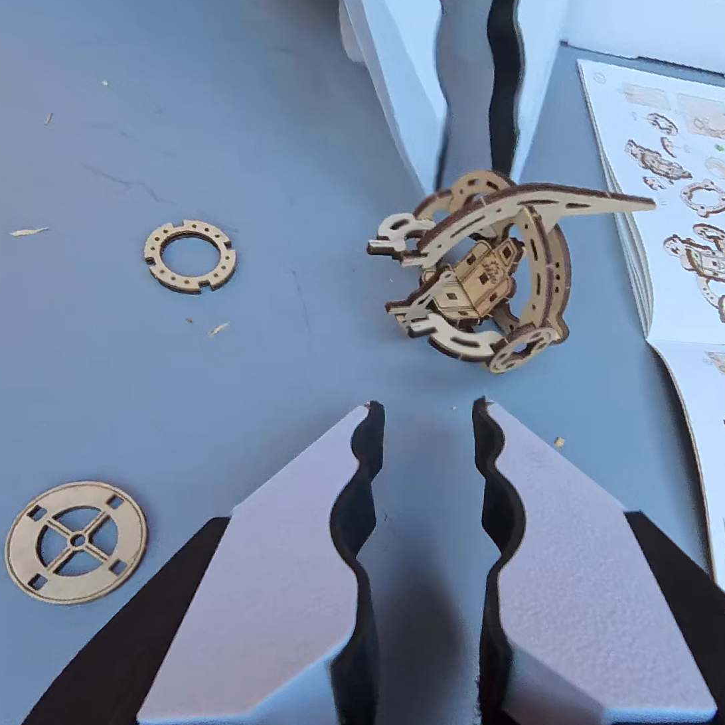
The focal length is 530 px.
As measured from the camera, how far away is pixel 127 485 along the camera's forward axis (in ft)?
0.481

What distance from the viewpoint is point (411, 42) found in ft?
0.549

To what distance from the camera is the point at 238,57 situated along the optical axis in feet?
0.765

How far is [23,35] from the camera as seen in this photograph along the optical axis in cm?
22.1

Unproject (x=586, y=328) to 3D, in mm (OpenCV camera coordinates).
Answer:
(84, -11, 192)

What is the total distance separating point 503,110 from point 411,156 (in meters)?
0.035

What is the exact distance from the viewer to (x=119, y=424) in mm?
155

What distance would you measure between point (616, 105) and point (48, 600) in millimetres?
286

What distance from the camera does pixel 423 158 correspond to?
0.591 ft

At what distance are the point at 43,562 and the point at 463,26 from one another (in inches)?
8.77

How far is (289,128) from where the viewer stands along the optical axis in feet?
0.719

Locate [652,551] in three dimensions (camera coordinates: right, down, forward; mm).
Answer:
(47, 30, 76)

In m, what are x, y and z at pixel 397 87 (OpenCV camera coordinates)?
(0.013, -0.078, 0.173)

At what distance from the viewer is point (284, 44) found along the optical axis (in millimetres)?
241

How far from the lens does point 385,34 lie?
167 millimetres
